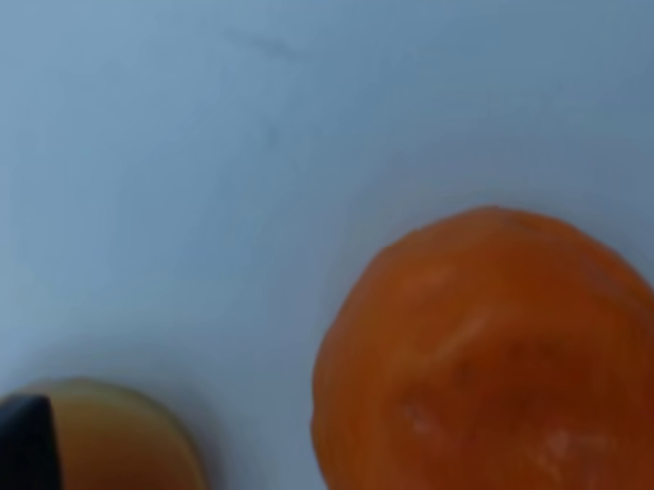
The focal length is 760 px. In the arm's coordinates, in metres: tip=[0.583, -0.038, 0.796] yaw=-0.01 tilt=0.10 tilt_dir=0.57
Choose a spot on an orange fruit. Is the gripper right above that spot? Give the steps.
Orange fruit: at (500, 367)
Spot straight below the gripper: (348, 351)
Offset right in the picture ≈ 0.024 m
Offset up in the picture ≈ 0.004 m
Picture right, in the arm's axes = (cos(yaw), sin(yaw)) = (cos(-0.01), sin(-0.01)) = (1.000, -0.010)
Picture up, in the arm's axes = (-sin(yaw), cos(yaw)) = (0.010, 1.000)
Move = offset right · picture right + offset up · picture up = 0.024 · (1.000, -0.010) + 0.004 · (0.010, 1.000) = (0.024, 0.004) m
Goal = tip + move = (0.583, -0.038) + (0.024, 0.004) = (0.607, -0.034) m
Distance to move = √(0.024² + 0.004²) = 0.024 m
Lined up (within 0.02 m)? 0.024 ≥ 0.02, so no
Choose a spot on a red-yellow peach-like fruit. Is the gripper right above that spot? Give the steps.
Red-yellow peach-like fruit: at (108, 457)
Spot straight below the gripper: (348, 351)
Offset right in the picture ≈ -0.049 m
Offset up in the picture ≈ -0.028 m
Picture right, in the arm's axes = (cos(yaw), sin(yaw)) = (cos(-0.01), sin(-0.01)) = (1.000, -0.010)
Picture up, in the arm's axes = (-sin(yaw), cos(yaw)) = (0.010, 1.000)
Move = offset right · picture right + offset up · picture up = -0.049 · (1.000, -0.010) + (-0.028) · (0.010, 1.000) = (-0.049, -0.028) m
Goal = tip + move = (0.583, -0.038) + (-0.049, -0.028) = (0.534, -0.066) m
Distance to move = √((-0.049)² + (-0.028)²) = 0.056 m
Lined up (within 0.02 m)? 0.056 ≥ 0.02, so no
